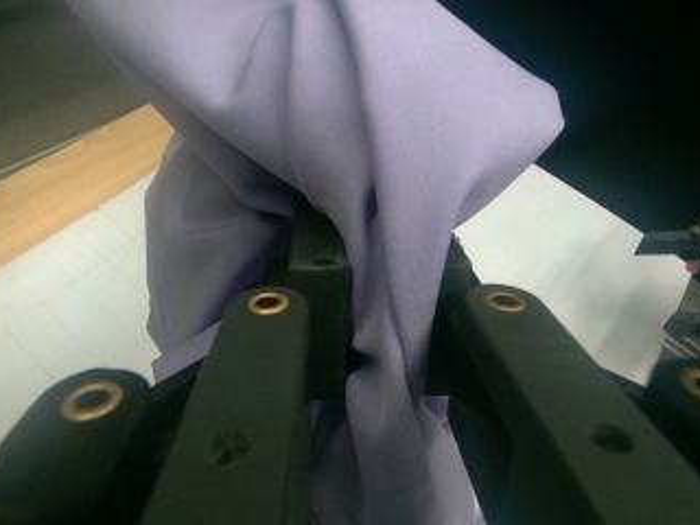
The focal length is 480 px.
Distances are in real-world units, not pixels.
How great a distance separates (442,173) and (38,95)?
1.732 meters

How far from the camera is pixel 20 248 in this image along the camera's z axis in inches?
15.28

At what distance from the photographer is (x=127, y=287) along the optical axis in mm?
389

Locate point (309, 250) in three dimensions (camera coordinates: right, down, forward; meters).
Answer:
(-0.008, -0.002, 0.092)

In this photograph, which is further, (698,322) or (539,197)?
(539,197)

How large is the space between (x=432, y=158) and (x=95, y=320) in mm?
360

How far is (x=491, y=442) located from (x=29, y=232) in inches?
17.63

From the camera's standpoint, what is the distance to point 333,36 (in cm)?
9.2

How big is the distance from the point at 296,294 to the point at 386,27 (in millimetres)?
54

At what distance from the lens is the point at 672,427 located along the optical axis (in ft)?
0.209

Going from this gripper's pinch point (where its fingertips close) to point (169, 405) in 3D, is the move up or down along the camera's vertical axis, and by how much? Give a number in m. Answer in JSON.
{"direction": "down", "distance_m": 0.026}

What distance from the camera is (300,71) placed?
0.299 ft

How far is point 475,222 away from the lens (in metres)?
0.511

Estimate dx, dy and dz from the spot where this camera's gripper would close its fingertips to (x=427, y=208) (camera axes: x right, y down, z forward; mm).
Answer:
(13, -5, -21)

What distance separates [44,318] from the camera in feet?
1.183

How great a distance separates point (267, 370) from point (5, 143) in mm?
1607

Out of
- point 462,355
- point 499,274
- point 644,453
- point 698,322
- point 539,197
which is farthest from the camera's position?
point 539,197

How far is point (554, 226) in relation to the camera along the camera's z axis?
531 mm

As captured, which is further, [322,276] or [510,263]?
[510,263]

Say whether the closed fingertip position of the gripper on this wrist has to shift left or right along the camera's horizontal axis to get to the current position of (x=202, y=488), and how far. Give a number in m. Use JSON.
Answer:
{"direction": "left", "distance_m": 0.016}

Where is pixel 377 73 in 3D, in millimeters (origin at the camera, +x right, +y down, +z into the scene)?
(5, -36, 90)

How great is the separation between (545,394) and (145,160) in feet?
1.577

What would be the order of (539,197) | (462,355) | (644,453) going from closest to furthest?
(644,453) → (462,355) → (539,197)

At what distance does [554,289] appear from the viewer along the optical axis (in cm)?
48.6

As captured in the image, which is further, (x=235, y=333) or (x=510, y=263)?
(x=510, y=263)

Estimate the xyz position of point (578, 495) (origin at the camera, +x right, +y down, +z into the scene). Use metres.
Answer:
(0.023, 0.024, 0.049)

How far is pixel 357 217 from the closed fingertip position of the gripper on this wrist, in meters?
0.018
